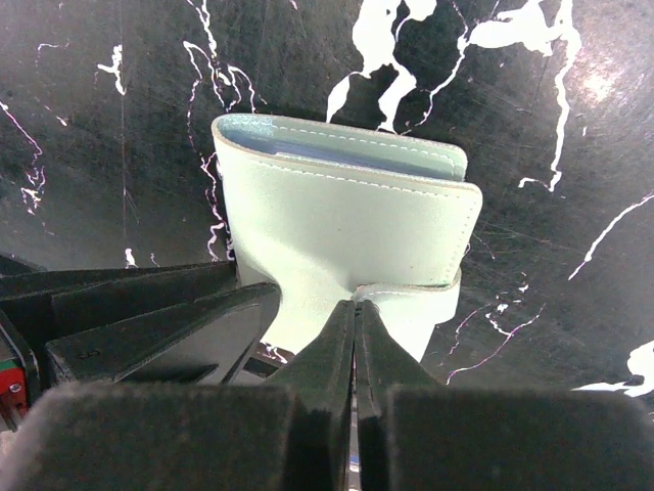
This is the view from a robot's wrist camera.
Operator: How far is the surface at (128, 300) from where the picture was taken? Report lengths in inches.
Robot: 6.3 inches
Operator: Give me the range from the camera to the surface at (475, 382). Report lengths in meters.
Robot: 0.205 meters
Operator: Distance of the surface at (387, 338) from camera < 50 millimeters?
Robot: no
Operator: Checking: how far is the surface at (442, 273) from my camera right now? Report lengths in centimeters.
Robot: 14.2 centimeters
